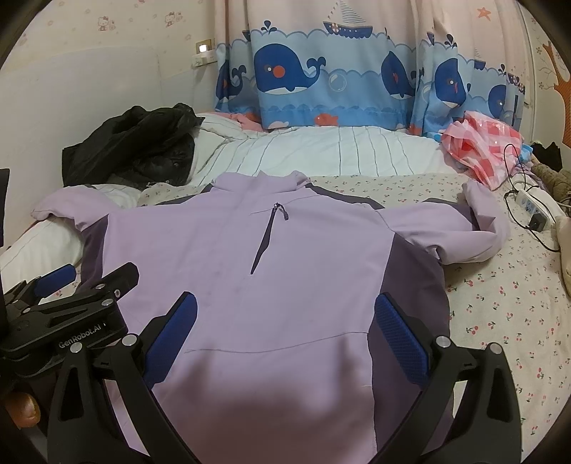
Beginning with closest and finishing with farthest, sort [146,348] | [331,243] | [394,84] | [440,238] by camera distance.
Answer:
[146,348]
[440,238]
[331,243]
[394,84]

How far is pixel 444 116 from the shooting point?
0.617 metres

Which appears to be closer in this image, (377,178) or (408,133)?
(377,178)

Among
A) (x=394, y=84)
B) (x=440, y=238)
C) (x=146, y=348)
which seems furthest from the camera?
(x=394, y=84)

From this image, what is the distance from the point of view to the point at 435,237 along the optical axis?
194mm

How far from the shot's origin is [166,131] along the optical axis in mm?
566

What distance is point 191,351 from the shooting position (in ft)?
0.603

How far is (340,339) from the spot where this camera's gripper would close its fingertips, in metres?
0.078

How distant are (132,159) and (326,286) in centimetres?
66.4

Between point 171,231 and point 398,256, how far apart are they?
312 mm

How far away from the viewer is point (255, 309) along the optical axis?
0.710 feet

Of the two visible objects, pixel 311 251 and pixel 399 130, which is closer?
pixel 311 251

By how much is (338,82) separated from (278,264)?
84.0 cm

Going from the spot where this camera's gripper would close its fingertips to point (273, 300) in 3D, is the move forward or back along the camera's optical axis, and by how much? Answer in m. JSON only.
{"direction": "forward", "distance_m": 0.091}

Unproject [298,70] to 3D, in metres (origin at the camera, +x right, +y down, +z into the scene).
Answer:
(0.065, -0.669, 0.722)

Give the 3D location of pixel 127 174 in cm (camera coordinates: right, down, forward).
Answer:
(-48.6, -18.6, 54.5)

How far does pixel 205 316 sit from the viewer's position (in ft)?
0.721

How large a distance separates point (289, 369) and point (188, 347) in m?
0.108

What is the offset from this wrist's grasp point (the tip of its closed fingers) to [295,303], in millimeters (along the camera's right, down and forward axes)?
(11, 32, 78)

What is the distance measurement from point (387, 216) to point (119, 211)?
41.5cm

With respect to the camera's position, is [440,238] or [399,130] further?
[399,130]

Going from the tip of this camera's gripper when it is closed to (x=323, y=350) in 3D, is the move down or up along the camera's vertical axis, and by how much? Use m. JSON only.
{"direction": "down", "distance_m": 0.060}

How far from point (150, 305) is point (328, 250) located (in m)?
0.225

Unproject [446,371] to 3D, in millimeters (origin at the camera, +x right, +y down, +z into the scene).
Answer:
(54, 45, 46)

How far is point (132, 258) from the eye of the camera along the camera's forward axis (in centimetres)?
25.7

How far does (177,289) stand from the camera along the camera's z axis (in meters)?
0.246

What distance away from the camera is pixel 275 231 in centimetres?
32.9
